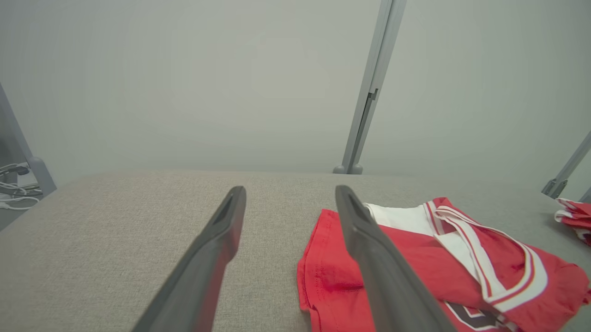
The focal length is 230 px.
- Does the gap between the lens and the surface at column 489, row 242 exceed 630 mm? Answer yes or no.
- No.
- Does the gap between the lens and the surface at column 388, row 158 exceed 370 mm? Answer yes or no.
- Yes.
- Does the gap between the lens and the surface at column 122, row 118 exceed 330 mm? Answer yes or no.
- Yes.
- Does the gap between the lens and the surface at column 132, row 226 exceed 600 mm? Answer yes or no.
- No.
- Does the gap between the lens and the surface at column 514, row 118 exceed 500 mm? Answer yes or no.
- Yes.
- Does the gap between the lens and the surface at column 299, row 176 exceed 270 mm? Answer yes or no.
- Yes.
